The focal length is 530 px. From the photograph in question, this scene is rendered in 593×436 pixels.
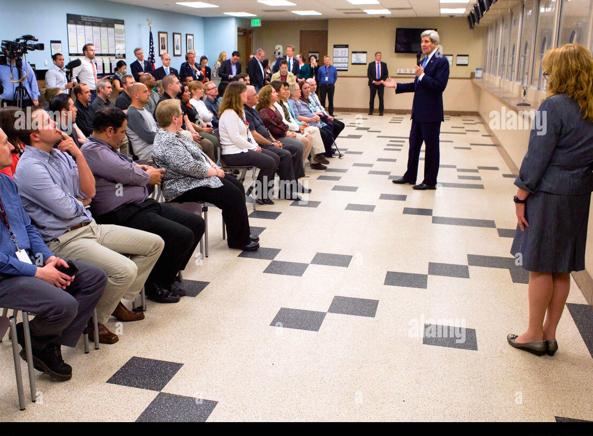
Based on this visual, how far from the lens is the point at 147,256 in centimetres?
294

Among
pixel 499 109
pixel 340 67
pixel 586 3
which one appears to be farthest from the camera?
pixel 340 67

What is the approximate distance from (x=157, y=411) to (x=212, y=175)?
2057mm

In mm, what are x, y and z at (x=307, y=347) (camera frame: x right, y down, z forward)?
(57, 669, 2747)

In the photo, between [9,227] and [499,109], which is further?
[499,109]

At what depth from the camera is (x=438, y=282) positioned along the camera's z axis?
11.8 ft

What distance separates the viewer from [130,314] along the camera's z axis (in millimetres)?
3020

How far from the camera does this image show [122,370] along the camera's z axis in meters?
2.50

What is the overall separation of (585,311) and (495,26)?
1251 cm

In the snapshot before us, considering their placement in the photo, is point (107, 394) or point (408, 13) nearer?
point (107, 394)

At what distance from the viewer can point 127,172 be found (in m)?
3.11

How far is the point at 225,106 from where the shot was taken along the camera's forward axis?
4.95 meters

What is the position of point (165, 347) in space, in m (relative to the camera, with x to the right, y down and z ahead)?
(-0.68, 0.67, 2.73)

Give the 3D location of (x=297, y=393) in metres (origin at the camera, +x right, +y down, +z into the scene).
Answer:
(0.00, 0.77, 2.33)

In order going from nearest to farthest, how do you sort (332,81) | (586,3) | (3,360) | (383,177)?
(3,360), (586,3), (383,177), (332,81)

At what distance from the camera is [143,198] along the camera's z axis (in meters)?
3.27

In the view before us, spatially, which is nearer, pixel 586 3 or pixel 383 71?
pixel 586 3

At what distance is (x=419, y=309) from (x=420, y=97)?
3.47 m

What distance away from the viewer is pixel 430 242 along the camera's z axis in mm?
4410

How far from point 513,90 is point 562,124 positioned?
7.85 metres

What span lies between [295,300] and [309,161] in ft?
15.9

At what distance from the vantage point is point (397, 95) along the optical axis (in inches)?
640

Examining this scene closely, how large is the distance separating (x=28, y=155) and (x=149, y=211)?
0.84 m
